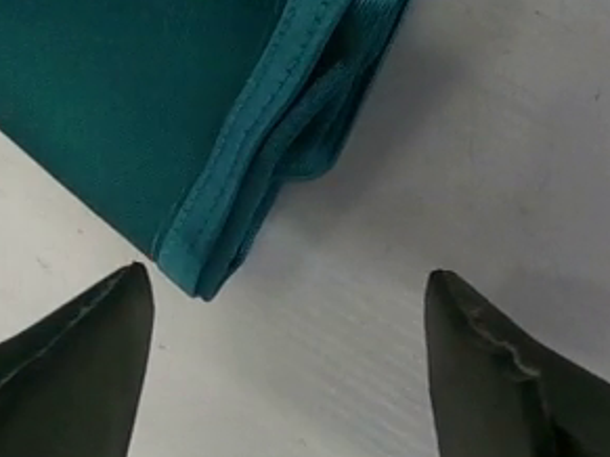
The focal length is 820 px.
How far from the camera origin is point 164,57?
0.490 feet

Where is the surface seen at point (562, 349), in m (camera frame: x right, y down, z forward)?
(0.050, 0.023, 0.159)

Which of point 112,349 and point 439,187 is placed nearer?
point 112,349

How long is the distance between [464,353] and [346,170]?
0.194 feet

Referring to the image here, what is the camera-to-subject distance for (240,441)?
211 millimetres

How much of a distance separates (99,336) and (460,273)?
0.248 ft

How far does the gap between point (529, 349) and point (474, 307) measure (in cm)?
1.8

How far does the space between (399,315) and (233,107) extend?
5.8cm

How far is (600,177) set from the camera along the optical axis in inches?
5.60

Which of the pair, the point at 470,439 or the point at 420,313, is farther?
the point at 420,313

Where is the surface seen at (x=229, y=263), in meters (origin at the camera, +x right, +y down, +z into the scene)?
(-0.016, 0.007, 0.177)

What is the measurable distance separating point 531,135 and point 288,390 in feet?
0.29

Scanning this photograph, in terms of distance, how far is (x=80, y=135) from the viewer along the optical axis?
0.17 meters

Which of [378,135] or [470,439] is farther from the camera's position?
[378,135]

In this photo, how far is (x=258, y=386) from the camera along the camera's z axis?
200 millimetres

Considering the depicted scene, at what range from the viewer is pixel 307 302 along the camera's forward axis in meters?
0.18

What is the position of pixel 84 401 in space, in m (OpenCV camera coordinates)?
(-0.029, 0.023, 0.110)

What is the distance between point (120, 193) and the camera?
0.17 m

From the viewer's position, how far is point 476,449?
10.5 cm

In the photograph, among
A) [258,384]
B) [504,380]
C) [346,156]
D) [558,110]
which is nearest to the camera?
[504,380]

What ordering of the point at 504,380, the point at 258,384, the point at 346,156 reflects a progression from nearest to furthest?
the point at 504,380 < the point at 346,156 < the point at 258,384

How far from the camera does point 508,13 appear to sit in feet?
0.45

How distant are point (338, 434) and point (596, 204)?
0.278ft
